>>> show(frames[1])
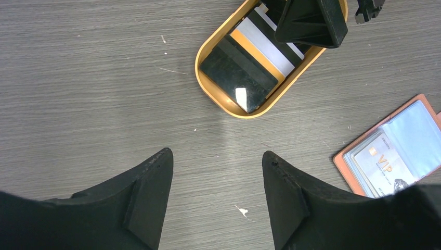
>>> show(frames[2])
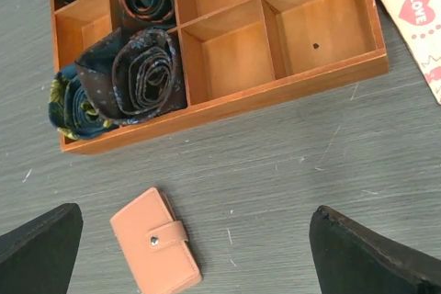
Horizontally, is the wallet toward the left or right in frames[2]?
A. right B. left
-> B. left
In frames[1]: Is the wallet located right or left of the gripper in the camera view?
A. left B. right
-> B. right
